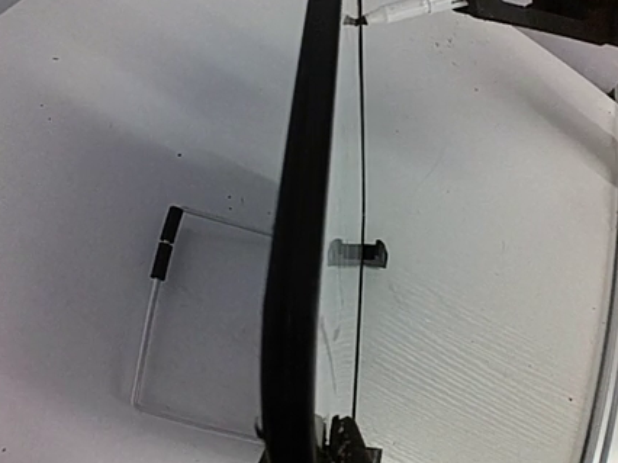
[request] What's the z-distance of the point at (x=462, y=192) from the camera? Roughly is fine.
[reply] 46 centimeters
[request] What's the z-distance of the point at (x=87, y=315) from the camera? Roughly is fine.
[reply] 32 centimeters
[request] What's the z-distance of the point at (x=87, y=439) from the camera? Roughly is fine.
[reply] 29 centimeters
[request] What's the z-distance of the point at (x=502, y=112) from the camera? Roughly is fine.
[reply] 53 centimeters
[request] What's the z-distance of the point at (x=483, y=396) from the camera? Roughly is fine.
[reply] 37 centimeters
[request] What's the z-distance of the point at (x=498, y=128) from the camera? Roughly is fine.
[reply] 52 centimeters
